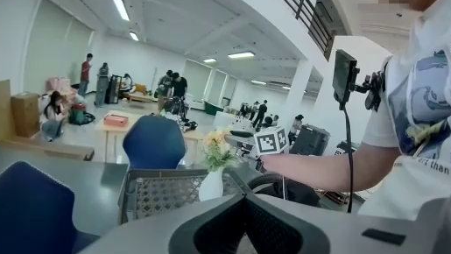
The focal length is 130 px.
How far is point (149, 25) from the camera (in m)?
2.955
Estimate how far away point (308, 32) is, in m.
2.448
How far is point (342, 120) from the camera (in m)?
2.645
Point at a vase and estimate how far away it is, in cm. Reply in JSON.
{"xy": [210, 186], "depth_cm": 50.1}
